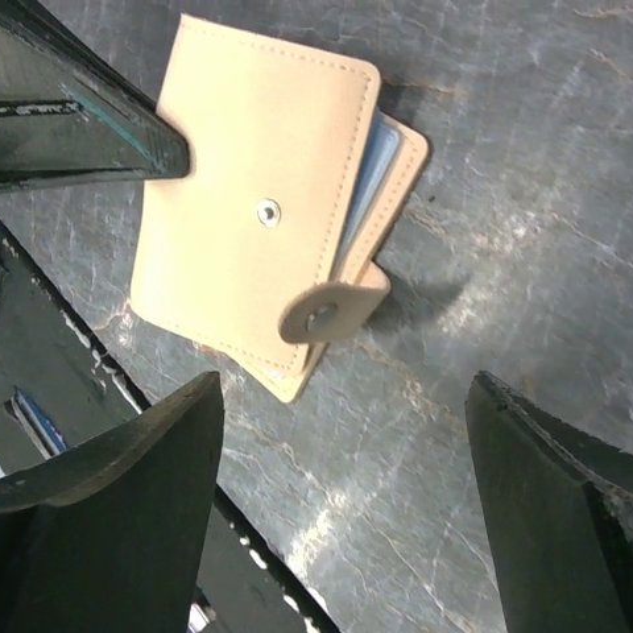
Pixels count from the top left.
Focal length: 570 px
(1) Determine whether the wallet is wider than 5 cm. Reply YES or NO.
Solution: YES.
